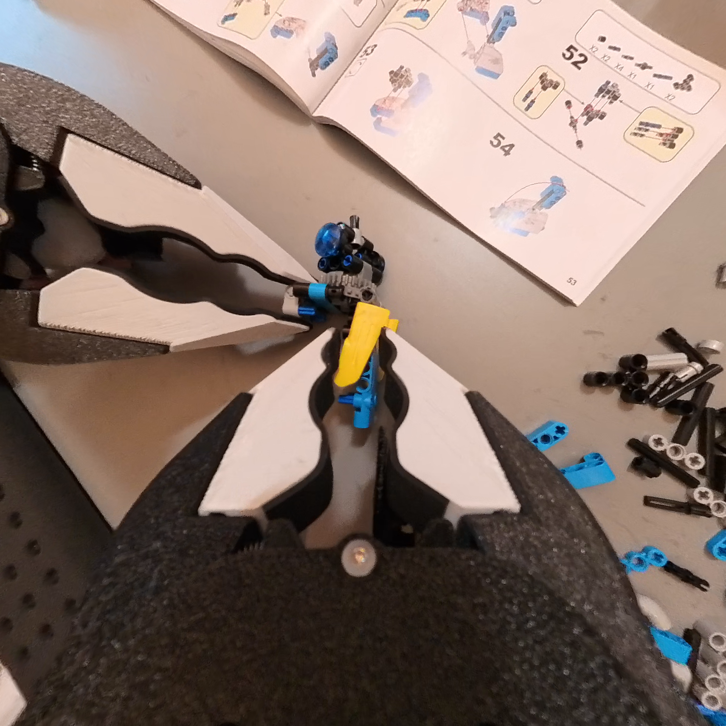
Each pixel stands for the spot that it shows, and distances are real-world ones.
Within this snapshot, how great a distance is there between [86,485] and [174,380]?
0.10 m

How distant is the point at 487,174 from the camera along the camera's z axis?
161 mm

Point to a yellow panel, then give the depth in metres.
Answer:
(363, 338), 0.134 metres

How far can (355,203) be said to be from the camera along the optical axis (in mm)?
178

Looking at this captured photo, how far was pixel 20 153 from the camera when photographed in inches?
3.96

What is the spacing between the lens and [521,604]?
0.151 feet

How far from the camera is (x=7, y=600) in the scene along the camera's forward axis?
0.608 feet

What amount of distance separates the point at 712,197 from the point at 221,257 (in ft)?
0.76

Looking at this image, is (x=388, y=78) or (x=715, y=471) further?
(x=388, y=78)

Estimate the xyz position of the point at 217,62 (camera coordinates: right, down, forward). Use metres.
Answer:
(-0.094, -0.195, 0.198)

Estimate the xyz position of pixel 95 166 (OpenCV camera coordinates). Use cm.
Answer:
(-9.4, -6.9, 10.7)

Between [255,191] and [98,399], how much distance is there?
172 millimetres

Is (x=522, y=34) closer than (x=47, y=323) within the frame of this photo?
No

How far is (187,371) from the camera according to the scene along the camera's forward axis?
0.19 m

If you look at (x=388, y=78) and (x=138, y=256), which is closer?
(x=138, y=256)

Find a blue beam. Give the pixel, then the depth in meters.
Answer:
[363,401], 0.143 meters

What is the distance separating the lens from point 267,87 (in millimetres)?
191

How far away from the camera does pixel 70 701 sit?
39 millimetres

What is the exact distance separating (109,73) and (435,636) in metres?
0.35
